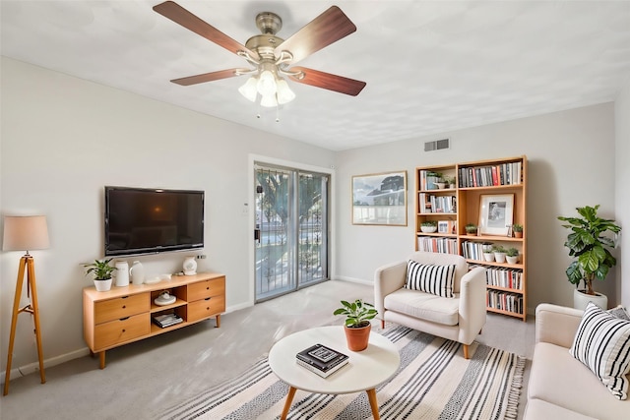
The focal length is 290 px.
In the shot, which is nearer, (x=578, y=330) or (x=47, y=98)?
(x=578, y=330)

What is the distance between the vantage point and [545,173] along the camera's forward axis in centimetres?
349

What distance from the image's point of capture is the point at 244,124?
3.88 m

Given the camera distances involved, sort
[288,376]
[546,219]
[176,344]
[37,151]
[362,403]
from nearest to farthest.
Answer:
[288,376], [362,403], [37,151], [176,344], [546,219]

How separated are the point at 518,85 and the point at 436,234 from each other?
205 centimetres

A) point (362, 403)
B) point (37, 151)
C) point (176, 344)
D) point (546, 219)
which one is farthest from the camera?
point (546, 219)

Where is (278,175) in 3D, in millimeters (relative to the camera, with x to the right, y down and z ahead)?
(-566, -528, 4461)

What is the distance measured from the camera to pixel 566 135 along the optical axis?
3.36 meters

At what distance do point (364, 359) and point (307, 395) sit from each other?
56cm

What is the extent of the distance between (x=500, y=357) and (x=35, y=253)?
4015 millimetres

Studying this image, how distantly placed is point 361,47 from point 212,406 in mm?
2661

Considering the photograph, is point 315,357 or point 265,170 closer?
point 315,357

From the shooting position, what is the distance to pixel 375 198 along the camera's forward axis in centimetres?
497

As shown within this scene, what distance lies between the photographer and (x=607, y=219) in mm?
3092

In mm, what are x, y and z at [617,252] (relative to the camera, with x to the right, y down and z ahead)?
(3094, 433, 2975)

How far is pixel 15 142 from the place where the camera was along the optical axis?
226cm

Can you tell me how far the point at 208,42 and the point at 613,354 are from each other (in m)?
2.99

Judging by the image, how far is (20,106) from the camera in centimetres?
228

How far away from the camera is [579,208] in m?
3.26

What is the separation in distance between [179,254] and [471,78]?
3.40 meters

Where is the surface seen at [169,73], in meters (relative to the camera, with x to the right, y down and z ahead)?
(-1.22, -1.15, 2.45)

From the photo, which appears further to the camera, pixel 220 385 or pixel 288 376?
pixel 220 385

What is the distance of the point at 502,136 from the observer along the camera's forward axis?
148 inches
